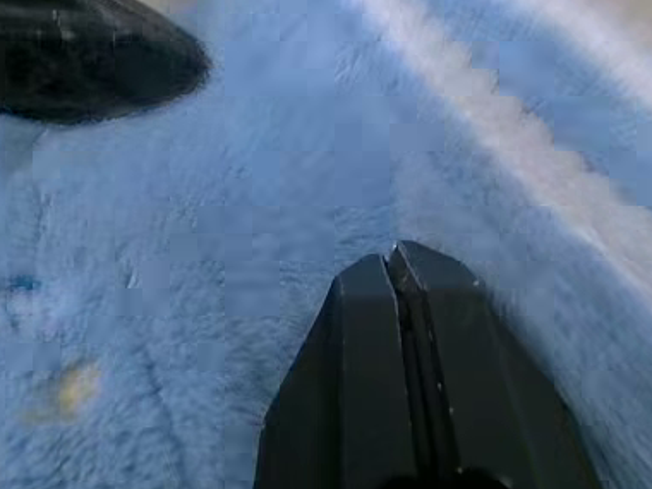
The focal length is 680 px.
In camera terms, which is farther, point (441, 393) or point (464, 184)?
point (464, 184)

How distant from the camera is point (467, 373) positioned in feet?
0.22

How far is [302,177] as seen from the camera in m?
0.12

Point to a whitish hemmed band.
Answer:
(567, 189)

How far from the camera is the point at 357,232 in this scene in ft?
0.35

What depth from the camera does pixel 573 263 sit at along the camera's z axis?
0.289 ft

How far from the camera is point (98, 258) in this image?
11.0 centimetres

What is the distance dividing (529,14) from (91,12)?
3.13 inches

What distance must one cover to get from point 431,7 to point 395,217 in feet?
0.16

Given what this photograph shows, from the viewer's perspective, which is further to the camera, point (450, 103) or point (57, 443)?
point (450, 103)

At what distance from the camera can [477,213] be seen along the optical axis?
0.10 meters

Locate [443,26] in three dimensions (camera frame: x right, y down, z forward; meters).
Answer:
(0.022, -0.041, 0.126)

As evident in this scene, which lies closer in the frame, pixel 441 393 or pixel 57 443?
pixel 441 393

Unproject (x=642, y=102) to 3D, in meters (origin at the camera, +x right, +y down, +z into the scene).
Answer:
(0.049, -0.022, 0.105)

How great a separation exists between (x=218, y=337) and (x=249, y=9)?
76 millimetres

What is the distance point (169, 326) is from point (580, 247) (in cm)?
5.8

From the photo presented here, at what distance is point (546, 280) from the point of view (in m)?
0.09

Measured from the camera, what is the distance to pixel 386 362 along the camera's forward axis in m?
0.07
